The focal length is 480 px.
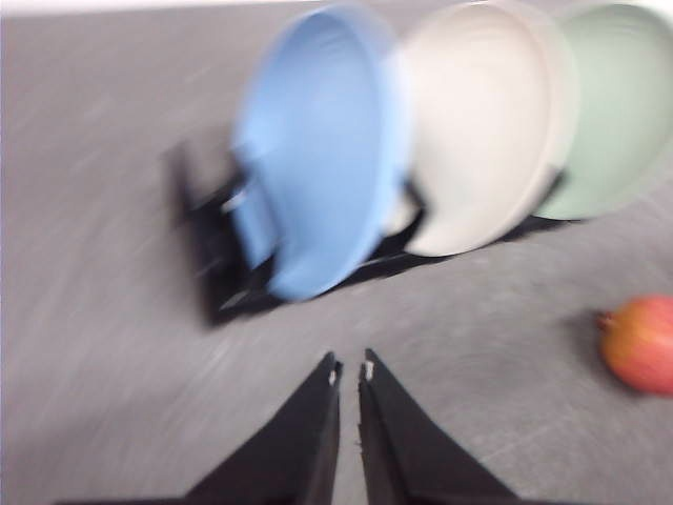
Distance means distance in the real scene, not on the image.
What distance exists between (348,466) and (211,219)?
8.77 inches

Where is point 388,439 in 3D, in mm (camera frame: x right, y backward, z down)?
(7, -84, 33)

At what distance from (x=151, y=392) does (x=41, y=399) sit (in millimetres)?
70

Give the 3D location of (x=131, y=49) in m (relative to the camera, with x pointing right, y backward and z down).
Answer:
(-0.258, -0.569, -0.239)

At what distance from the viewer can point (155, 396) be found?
33.5 cm

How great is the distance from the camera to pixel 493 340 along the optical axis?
40.6 cm

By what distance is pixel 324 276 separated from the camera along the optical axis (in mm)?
339

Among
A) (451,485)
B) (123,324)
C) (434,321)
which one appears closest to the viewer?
(451,485)

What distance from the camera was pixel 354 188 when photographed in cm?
32.4

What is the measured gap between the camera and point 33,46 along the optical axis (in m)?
0.54

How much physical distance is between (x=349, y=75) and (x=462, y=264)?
211mm

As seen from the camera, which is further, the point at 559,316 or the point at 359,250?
the point at 559,316

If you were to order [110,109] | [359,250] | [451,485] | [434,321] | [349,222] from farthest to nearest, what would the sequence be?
[110,109] → [434,321] → [349,222] → [359,250] → [451,485]

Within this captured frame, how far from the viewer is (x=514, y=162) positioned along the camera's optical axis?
0.37 metres

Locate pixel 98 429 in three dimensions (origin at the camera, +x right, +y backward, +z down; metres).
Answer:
(-0.165, -0.315, 0.117)

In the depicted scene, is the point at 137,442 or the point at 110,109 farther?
the point at 110,109

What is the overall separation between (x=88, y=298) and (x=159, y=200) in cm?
11.2

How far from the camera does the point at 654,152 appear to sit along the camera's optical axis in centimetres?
41.3

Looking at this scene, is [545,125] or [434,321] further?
[434,321]

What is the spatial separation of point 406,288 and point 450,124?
0.15m

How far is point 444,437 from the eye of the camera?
0.09 m

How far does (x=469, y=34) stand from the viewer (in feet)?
1.31

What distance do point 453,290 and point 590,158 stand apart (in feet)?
0.61
